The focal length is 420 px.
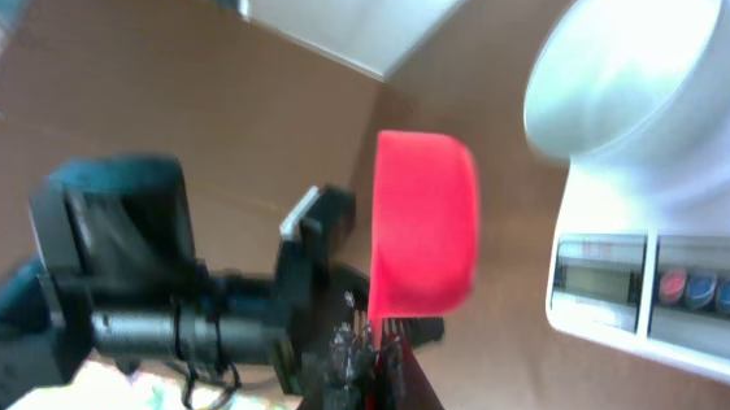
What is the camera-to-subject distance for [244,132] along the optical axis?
0.962m

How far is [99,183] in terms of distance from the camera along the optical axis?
0.215 m

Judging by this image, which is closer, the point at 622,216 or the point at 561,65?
the point at 622,216

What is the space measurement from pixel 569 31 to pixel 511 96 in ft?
0.648

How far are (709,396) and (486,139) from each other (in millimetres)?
332

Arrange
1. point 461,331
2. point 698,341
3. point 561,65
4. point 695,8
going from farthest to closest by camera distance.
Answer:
point 461,331 → point 561,65 → point 695,8 → point 698,341

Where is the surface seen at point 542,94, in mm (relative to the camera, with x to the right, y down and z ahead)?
(119, -74, 277)

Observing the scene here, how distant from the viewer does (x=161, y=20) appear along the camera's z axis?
0.939m

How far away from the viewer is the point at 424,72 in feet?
2.550

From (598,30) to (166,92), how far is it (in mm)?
890

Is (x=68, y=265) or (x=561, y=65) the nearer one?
(x=68, y=265)

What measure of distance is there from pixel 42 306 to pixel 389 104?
30.85 inches

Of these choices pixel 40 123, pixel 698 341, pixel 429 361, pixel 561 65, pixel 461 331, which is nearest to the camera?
pixel 698 341

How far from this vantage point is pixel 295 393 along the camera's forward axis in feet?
0.823

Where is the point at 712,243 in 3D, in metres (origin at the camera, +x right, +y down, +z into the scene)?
(0.171, 0.019, 0.201)

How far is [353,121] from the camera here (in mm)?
1038

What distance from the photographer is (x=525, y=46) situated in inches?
18.58

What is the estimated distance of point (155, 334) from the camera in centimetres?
24.2

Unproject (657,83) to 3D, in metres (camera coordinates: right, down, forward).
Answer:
(0.170, -0.070, 0.236)

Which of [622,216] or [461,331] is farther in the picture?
[461,331]

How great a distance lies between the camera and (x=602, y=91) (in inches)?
10.78

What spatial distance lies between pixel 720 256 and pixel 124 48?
1.055 meters
